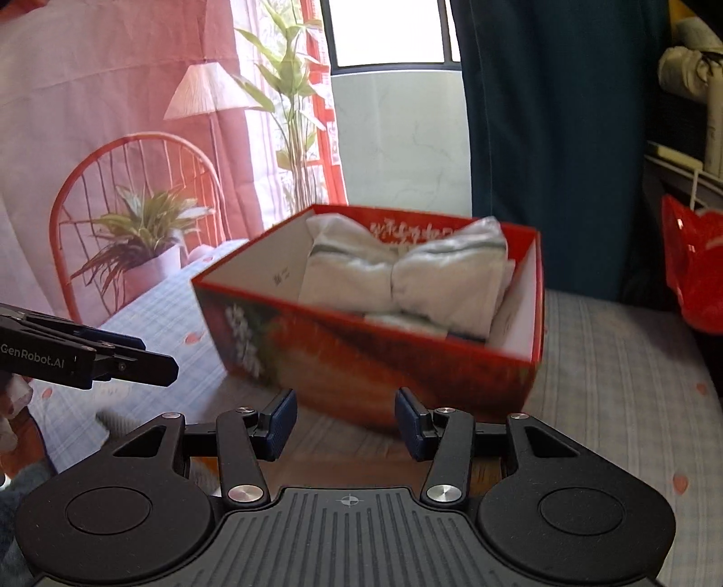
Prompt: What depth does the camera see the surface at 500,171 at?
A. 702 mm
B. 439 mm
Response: B

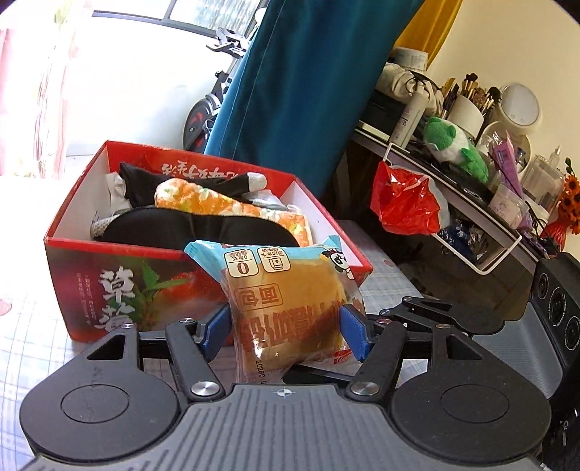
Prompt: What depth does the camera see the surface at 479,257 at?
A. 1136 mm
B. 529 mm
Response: B

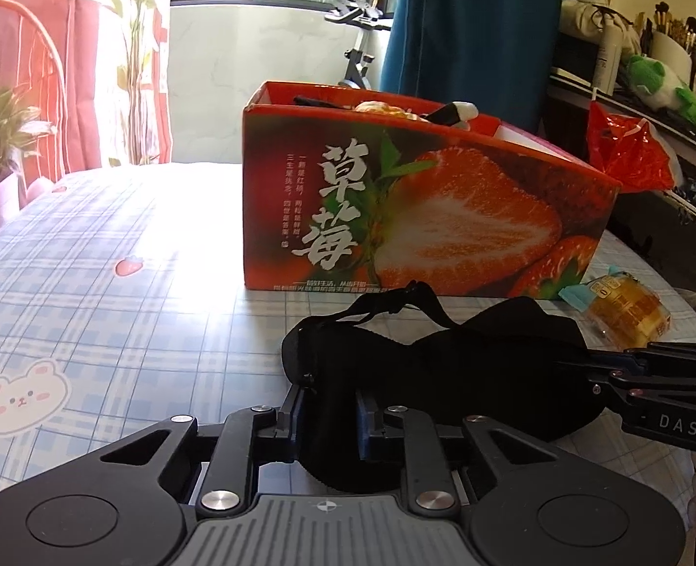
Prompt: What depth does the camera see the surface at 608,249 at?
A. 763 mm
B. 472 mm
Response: B

